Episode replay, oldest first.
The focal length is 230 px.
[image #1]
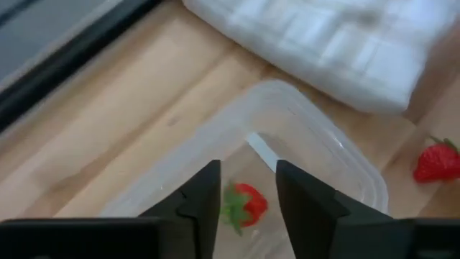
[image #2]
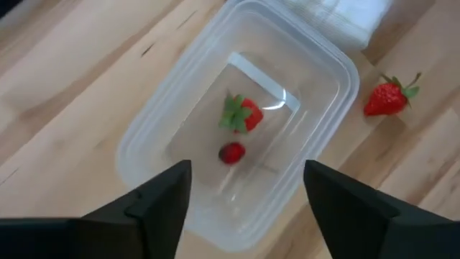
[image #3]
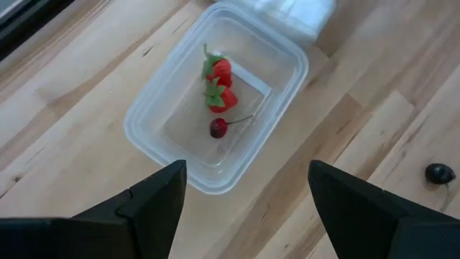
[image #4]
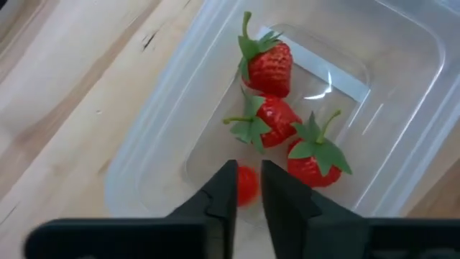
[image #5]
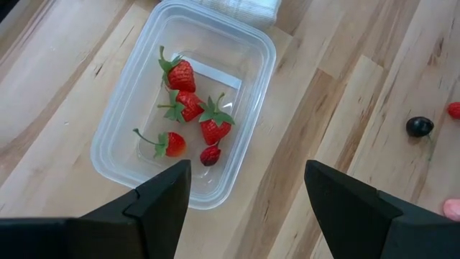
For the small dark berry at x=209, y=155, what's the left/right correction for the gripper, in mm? 33 mm to the left
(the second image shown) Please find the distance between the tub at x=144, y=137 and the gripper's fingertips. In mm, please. 100 mm
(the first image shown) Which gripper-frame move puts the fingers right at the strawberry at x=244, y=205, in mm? 0 mm to the left / 56 mm down / 49 mm forward
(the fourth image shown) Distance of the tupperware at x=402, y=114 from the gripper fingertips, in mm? 116 mm
